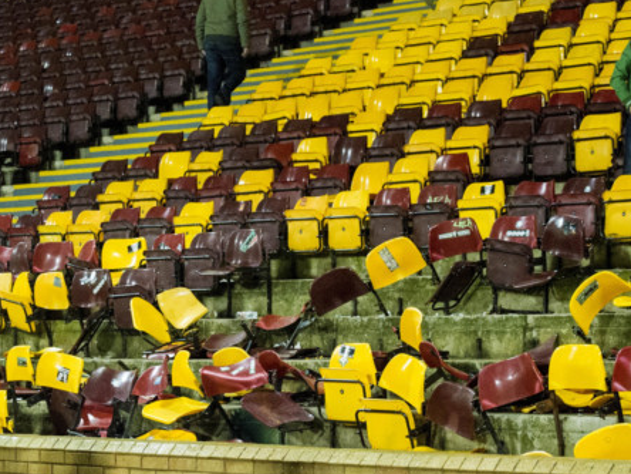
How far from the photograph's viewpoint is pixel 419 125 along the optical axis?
34.2 ft

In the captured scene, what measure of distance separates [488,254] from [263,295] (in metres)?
1.98

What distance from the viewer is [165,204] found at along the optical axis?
10568mm

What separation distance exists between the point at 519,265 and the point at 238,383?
230 centimetres

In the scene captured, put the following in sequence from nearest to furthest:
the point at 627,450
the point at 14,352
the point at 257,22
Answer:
the point at 627,450, the point at 14,352, the point at 257,22

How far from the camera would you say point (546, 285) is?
7536 millimetres

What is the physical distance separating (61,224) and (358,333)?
3.97m

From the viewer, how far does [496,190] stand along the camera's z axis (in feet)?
28.3

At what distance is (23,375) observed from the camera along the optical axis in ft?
24.5

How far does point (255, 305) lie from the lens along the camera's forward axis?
8828 mm

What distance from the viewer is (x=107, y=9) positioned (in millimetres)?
17510

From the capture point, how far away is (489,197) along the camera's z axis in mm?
8504

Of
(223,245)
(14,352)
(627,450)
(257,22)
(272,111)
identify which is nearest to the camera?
(627,450)

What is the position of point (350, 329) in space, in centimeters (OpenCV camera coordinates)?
(24, 65, 785)

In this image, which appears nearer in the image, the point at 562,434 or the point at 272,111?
the point at 562,434

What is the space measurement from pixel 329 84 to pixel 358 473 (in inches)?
313

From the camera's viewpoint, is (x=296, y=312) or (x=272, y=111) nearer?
(x=296, y=312)

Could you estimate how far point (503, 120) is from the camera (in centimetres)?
986

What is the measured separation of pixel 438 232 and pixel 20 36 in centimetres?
1167

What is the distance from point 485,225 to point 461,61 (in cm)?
346

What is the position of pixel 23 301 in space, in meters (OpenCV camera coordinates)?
(-2.40, 0.53, 9.13)

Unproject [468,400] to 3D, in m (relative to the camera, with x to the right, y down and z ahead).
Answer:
(0.78, 0.83, 5.73)

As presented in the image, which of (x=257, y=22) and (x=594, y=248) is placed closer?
(x=594, y=248)
